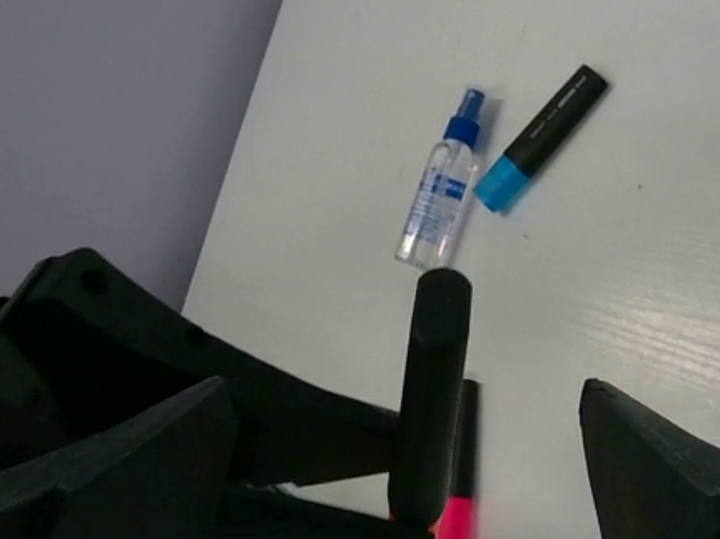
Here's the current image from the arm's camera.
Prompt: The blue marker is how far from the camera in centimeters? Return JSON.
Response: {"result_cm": 40.2}

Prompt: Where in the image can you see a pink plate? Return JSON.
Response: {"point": null}

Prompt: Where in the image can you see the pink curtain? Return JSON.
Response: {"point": null}

